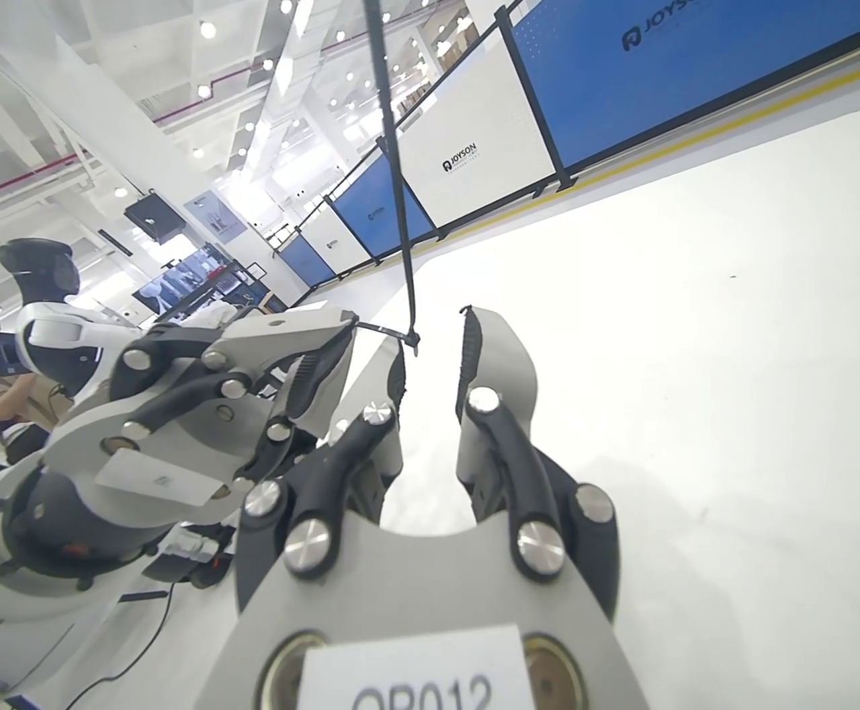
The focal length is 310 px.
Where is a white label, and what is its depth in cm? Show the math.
Pixel: (476, 669)
Edge pixels: (304, 667), (525, 667)
Size in the image = 525 - 304 = 221 px
Actual size ≈ 3.2 cm
Depth = focal length · actual size / size in the image = 310 · 3.2 / 221 = 4.5 cm
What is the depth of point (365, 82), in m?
5.02
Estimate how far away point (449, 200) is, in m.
2.76
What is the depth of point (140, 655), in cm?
140.7
